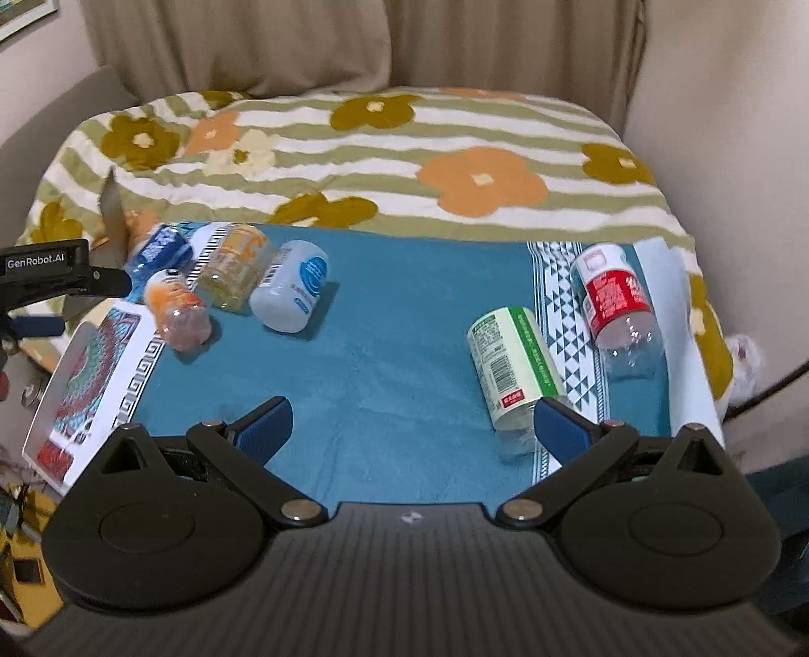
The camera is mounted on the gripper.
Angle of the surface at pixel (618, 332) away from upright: 19°
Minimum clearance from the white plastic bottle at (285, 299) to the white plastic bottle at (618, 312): 0.24 metres
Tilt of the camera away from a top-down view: 34°
